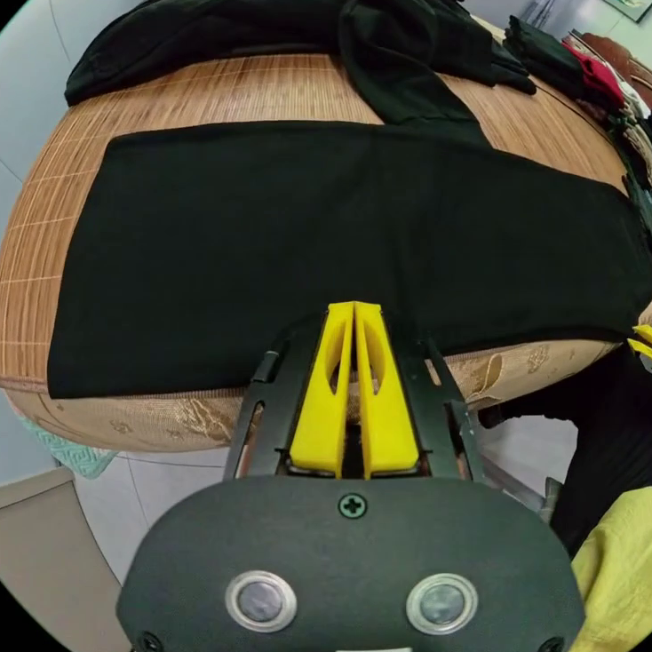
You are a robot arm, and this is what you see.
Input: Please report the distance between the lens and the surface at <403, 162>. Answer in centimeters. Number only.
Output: 24.1
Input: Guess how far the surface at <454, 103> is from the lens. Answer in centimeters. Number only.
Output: 26.2
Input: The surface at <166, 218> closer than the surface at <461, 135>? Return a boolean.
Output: true
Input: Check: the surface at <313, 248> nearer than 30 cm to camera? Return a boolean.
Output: true
